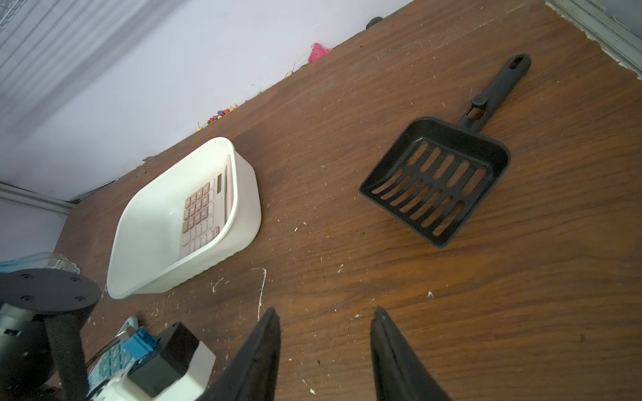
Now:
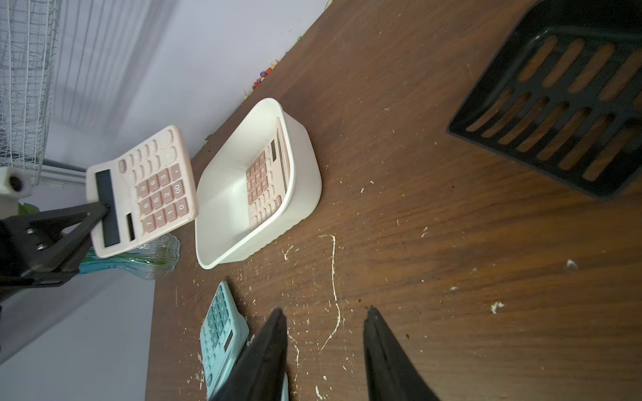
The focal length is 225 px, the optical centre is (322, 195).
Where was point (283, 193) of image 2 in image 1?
[222, 224]
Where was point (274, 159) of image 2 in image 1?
[218, 192]
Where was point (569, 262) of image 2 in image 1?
[429, 293]
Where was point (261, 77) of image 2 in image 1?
[218, 115]
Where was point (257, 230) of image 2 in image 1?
[190, 256]
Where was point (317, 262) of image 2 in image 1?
[246, 294]
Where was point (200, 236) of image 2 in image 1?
[116, 260]
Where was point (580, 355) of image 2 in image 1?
[433, 364]
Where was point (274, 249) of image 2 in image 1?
[202, 281]
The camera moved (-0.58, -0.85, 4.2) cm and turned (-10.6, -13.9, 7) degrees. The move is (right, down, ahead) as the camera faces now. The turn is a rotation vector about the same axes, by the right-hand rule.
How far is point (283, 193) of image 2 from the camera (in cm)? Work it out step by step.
In image 1: (222, 224)
Lens distortion: small
Without the rotation = (222, 224) rotated by (10.6, 13.9, -7) degrees = (284, 189)
Disparity in y = 189 - 193 = -4 px, too small to triangulate
Estimated depth ≈ 29.9 cm
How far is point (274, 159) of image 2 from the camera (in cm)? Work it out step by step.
In image 1: (218, 192)
Lens distortion: small
Without the rotation = (218, 192) rotated by (10.6, 13.9, -7) degrees = (276, 160)
Disparity in x = 276 - 274 = 2 px, too small to triangulate
Estimated depth ≈ 32.7 cm
